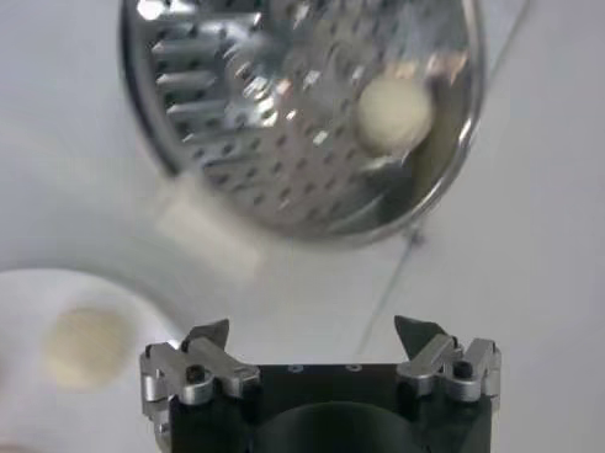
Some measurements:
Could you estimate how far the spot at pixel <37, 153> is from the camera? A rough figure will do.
around 40 cm
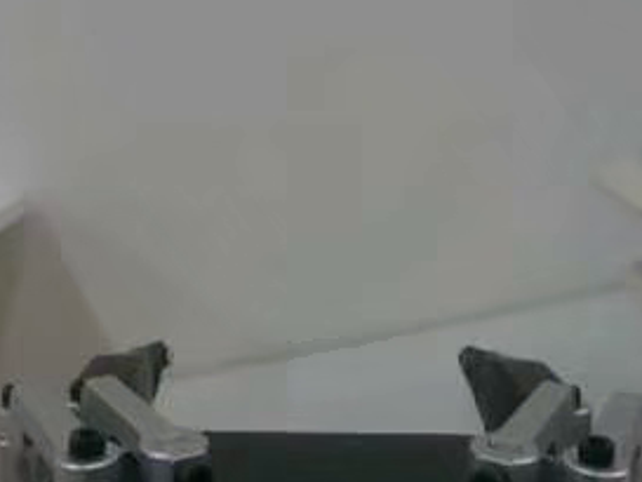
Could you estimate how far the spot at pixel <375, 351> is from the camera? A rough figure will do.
around 70 cm
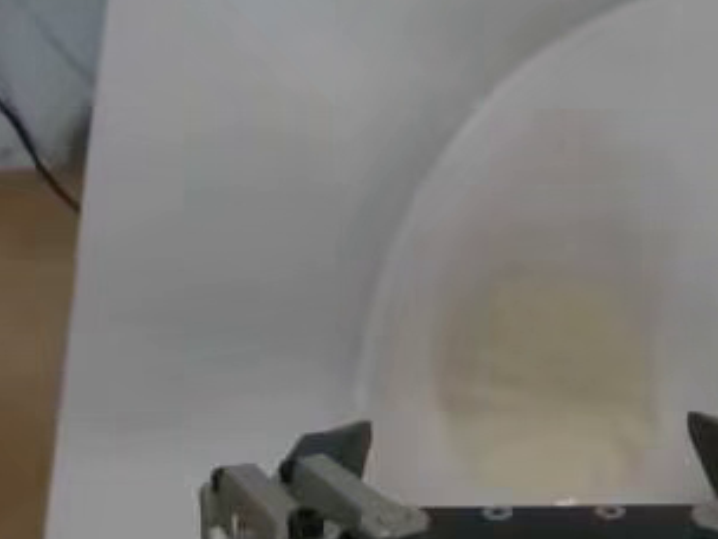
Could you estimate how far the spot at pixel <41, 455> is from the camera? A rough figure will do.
around 113 cm
